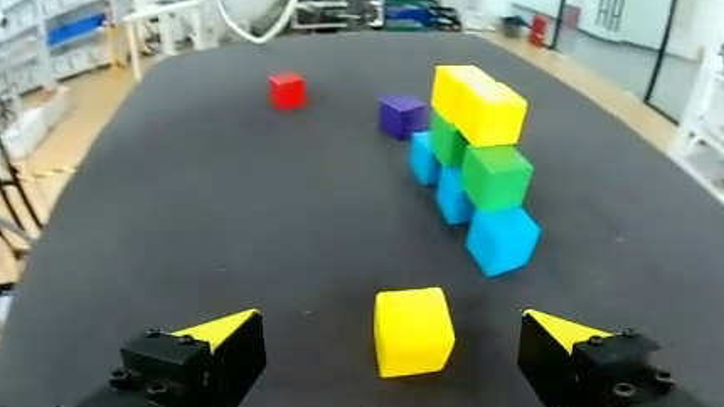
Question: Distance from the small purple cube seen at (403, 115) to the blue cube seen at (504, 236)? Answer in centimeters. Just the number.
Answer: 16.0

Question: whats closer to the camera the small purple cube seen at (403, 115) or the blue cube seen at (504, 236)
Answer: blue cube

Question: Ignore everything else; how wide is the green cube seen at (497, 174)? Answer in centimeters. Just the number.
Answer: 3.8

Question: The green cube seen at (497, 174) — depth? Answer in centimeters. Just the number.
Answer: 18.8

